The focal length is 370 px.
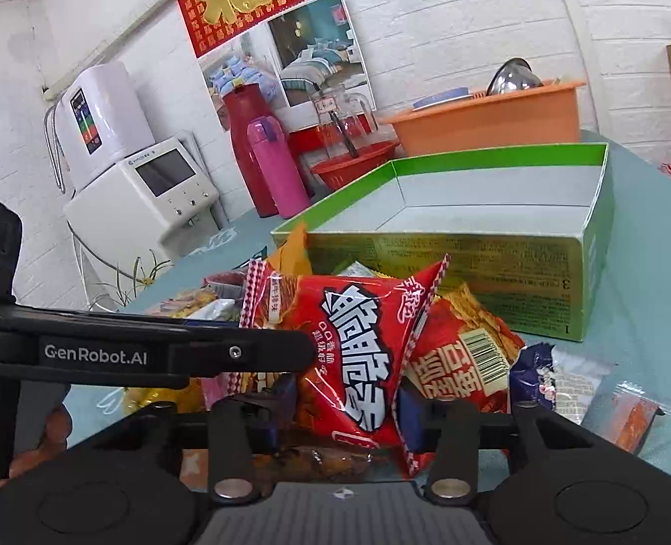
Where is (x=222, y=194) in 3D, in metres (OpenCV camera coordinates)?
(-0.318, -0.222, 0.996)

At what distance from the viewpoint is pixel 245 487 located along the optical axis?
5.4 centimetres

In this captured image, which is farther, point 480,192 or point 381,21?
point 381,21

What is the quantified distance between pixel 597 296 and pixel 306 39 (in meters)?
0.746

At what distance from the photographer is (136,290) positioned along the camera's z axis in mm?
922

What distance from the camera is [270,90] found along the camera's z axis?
0.775m

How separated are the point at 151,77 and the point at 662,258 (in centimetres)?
116.7

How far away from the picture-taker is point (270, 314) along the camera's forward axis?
195mm

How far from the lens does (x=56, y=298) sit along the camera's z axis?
94.6 centimetres

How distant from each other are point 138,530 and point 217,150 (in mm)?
1003

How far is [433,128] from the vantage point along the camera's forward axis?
0.486 metres

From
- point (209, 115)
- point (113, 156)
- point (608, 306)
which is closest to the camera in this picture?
point (608, 306)

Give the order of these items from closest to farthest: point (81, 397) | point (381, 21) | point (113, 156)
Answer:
point (81, 397)
point (381, 21)
point (113, 156)

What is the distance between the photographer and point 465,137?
0.474 m

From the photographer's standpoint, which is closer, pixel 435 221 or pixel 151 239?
pixel 435 221

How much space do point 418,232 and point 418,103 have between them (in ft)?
1.478

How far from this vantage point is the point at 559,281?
0.172 m

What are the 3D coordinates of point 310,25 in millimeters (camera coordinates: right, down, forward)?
(-56, -532, 665)

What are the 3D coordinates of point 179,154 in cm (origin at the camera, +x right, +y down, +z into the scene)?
(-42.4, -32.5, 90.8)

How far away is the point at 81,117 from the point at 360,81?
28.64 inches

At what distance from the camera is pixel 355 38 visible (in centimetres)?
65.3

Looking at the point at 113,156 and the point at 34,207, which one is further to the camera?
the point at 34,207

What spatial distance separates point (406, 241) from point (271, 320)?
0.102 m
